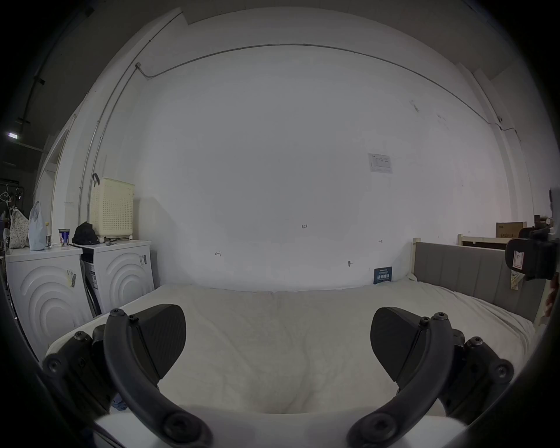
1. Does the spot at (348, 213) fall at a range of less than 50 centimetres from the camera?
Nope.
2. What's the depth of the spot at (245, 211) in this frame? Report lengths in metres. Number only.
1.180
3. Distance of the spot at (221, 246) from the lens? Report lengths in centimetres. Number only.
117.8
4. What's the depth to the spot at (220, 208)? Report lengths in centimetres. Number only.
118.8
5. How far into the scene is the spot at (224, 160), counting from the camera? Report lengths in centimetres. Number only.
119.6
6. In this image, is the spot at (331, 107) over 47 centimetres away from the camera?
Yep.
